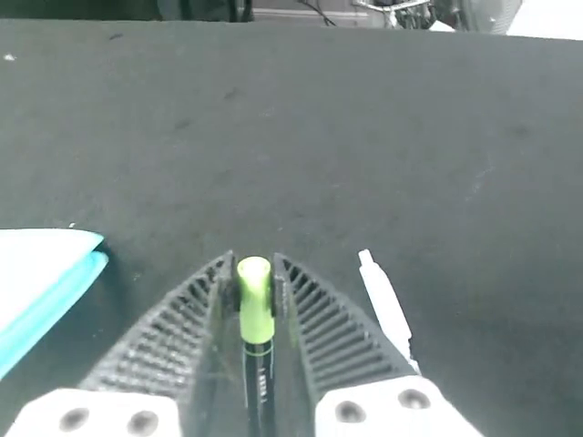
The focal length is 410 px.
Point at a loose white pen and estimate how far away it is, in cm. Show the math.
Position in the image: (388, 304)
Opposite edges: (376, 316), (400, 306)
Size in pixels = √((400 - 376)² + (316 - 306)²) = 26 px
Actual size ≈ 1.6 cm
Distance = focal length · actual size / size in pixels = 410 · 1.6 / 26 = 25.2 cm
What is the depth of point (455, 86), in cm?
34.9
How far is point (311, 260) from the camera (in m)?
0.274
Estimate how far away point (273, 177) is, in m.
0.308
